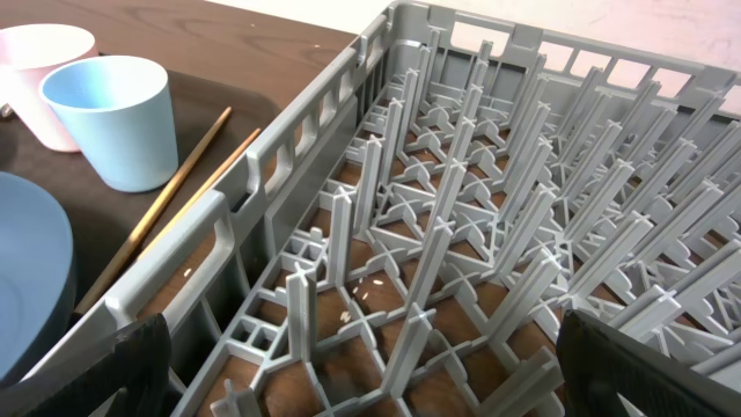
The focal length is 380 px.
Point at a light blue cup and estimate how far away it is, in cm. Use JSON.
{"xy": [107, 92], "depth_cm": 28.3}
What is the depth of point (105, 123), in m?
0.239
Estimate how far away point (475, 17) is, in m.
0.401
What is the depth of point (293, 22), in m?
0.581
